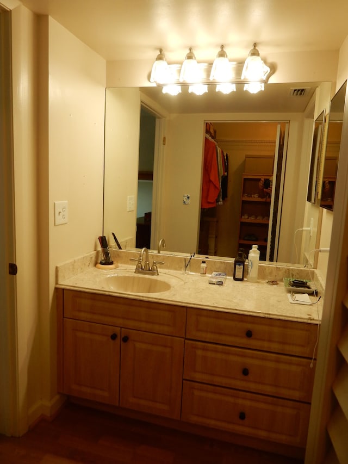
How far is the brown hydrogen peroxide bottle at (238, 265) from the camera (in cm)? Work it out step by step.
Edges: (240, 249), (238, 281)
Physical size: about 19.4 cm
Apparent size = sqrt((240 - 238)^2 + (281 - 249)^2) = 32 px
Focal length: about 320 px
Distance = focal length * physical size / apparent size = 320 * 19.4 / 32 = 194.0 cm
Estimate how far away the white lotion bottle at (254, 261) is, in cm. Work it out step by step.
Edges: (254, 244), (252, 282)
Physical size: about 23.1 cm
Apparent size = sqrt((254 - 252)^2 + (282 - 244)^2) = 38 px
Distance = focal length * physical size / apparent size = 320 * 23.1 / 38 = 194.5 cm
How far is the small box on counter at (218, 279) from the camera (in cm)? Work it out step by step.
Edges: (208, 279), (225, 279)
Physical size: about 10.3 cm
Apparent size = 225 - 208 = 17 px
Distance = focal length * physical size / apparent size = 320 * 10.3 / 17 = 193.9 cm
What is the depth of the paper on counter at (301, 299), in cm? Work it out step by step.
Edges: (288, 299), (310, 299)
Physical size: about 11.7 cm
Apparent size = 310 - 288 = 22 px
Distance = focal length * physical size / apparent size = 320 * 11.7 / 22 = 170.2 cm
